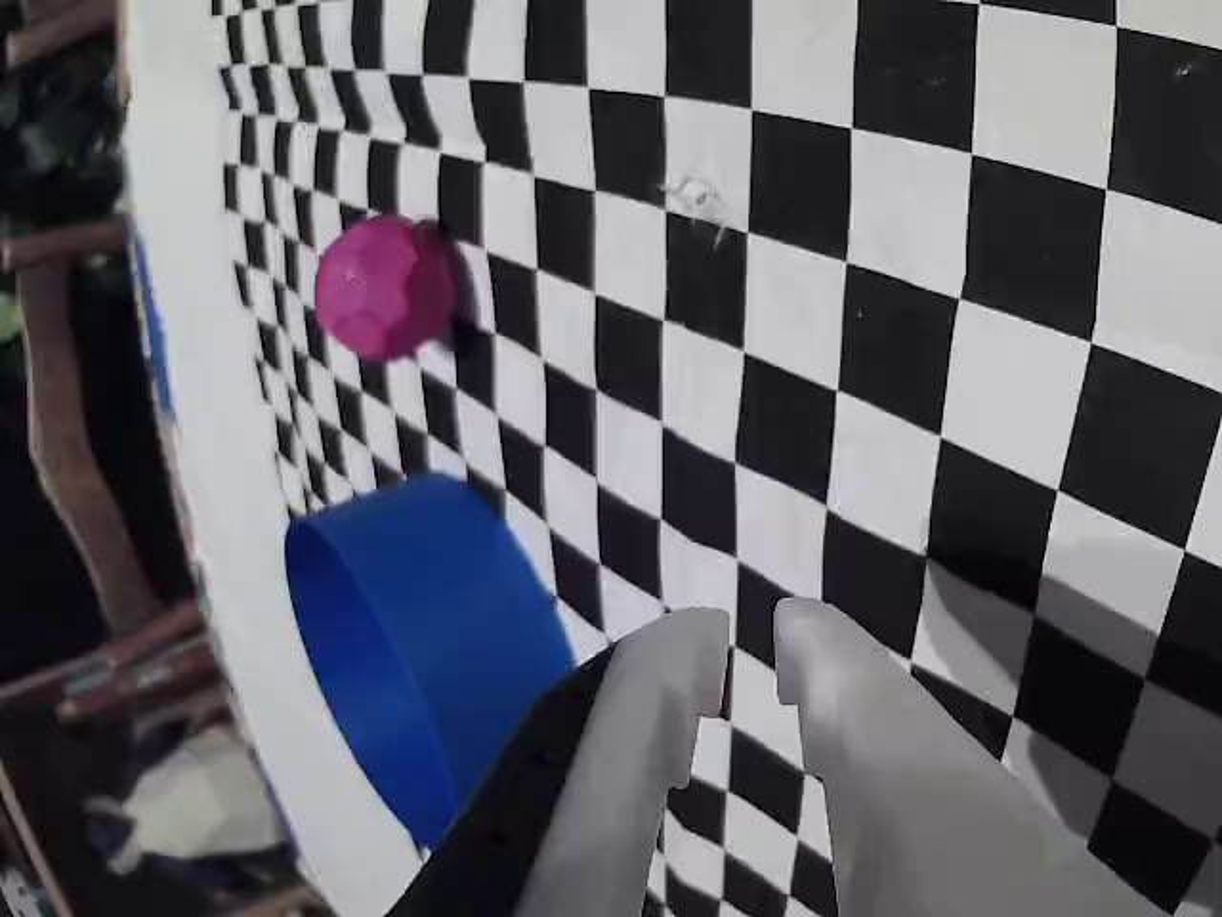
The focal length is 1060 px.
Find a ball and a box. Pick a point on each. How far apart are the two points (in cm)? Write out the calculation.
Ball: pixel (384, 287), depth ~ 21.5 cm
Box: pixel (428, 640), depth ~ 22.9 cm
Offset in the image plane ~ 7.8 cm
Depth offset = 22.9 - 21.5 = 1.4 cm
Distance = sqrt(offset in the image plane**2 + depth offset**2) = sqrt(7.8**2 + 1.4**2) = 7.9 cm
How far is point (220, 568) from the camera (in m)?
0.565
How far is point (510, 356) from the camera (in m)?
0.229
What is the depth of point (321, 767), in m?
0.527
